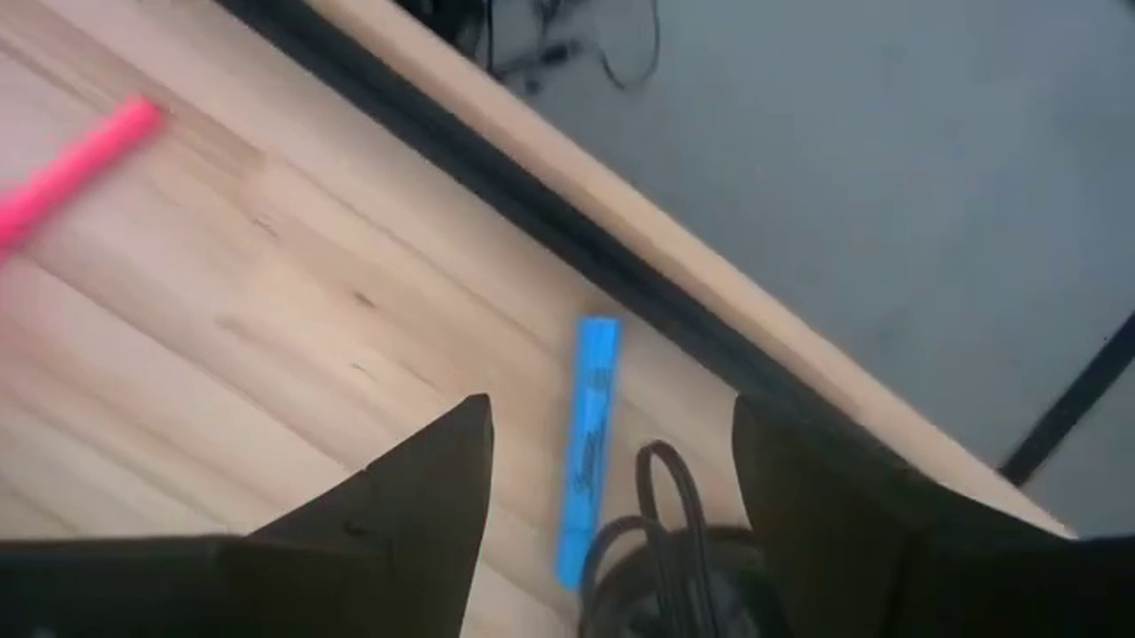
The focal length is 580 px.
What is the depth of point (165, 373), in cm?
24.7
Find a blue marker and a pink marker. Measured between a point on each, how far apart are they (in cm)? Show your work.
Blue marker: pixel (596, 348), depth ~ 23.9 cm
Pink marker: pixel (132, 123), depth ~ 23.0 cm
Offset across the image ~ 20.9 cm
Depth offset = 23.9 - 23.0 = 0.9 cm
Straight-line distance = sqrt(offset across the image**2 + depth offset**2) = sqrt(20.9**2 + 0.9**2) = 20.9 cm
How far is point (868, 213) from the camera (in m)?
1.122
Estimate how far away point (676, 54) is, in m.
1.065
